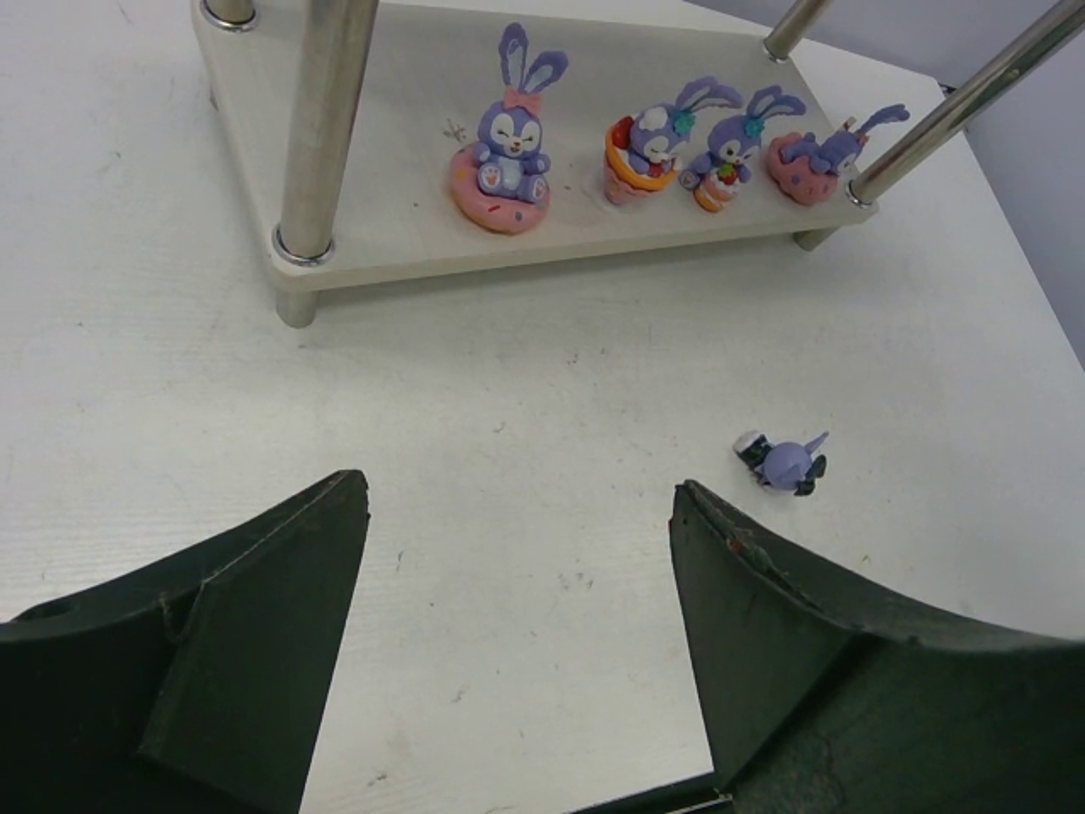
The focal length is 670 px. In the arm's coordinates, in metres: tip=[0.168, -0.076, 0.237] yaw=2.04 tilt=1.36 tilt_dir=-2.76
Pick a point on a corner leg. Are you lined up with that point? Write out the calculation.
Corner leg: pixel (295, 306)
Going straight down, the gripper lands at: (359, 627)
Error right in the image ≈ -0.060 m
Error up in the image ≈ 0.163 m
Image right, in the arm's axes = (cos(yaw), sin(yaw)) = (cos(2.04), sin(2.04)) = (-0.452, 0.892)
Image up, in the arm's axes = (-sin(yaw), cos(yaw)) = (-0.892, -0.452)
Move = error right × image right + error up × image up = -0.060 × (-0.452, 0.892) + 0.163 × (-0.892, -0.452) = (-0.118, -0.127) m
Goal = tip + move = (0.168, -0.076) + (-0.118, -0.127) = (0.050, -0.203) m
Length of the move = √((-0.118)² + (-0.127)²) = 0.173 m
Lined up (within 0.02 m)? 0.173 ≥ 0.02, so no
